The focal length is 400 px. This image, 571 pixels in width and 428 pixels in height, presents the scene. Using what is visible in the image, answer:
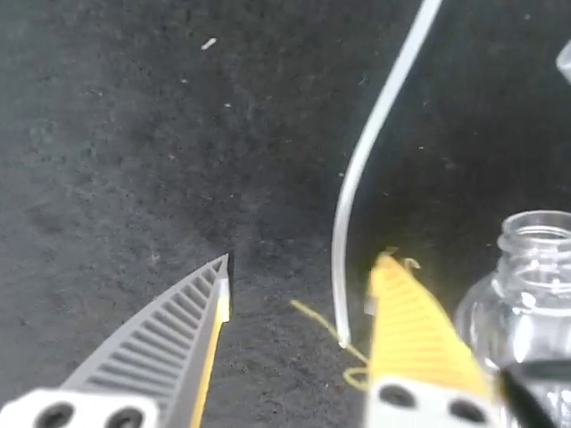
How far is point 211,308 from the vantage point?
105 mm

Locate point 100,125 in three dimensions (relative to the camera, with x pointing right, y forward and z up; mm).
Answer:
(-50, 116, 24)

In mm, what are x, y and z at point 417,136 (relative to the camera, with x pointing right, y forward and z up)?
(37, 108, 19)

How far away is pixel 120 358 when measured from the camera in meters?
0.083

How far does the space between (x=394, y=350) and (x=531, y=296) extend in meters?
0.046

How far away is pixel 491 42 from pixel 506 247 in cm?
5.4

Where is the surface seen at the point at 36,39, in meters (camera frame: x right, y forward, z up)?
(-0.065, 0.109, 0.046)

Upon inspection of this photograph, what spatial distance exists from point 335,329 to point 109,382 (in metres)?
0.076

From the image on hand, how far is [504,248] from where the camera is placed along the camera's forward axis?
112mm

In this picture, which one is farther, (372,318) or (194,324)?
(372,318)

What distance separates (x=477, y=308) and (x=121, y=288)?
112 mm

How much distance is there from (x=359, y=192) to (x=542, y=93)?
51mm

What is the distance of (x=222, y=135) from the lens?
0.370 ft

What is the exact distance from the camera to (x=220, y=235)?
0.125 metres

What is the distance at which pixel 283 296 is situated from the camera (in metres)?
0.131

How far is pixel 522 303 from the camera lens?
0.115 metres

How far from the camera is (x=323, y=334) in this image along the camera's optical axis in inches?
5.29

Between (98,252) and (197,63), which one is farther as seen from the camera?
(98,252)

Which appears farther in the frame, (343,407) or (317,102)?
(343,407)

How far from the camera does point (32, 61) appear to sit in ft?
0.364

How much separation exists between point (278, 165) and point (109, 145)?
0.163 feet
